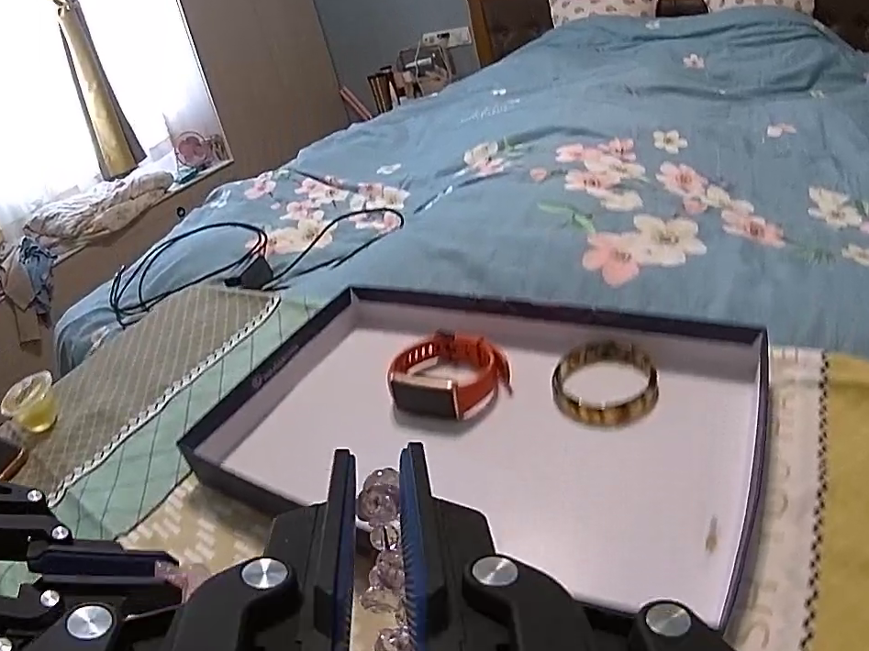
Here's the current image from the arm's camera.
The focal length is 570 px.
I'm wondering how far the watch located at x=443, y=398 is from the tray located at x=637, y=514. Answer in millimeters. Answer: 127 millimetres.
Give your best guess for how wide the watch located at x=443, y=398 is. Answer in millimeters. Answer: 71 millimetres.
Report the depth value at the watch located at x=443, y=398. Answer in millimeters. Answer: 316 millimetres.
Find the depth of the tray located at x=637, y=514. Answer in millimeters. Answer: 233 millimetres.
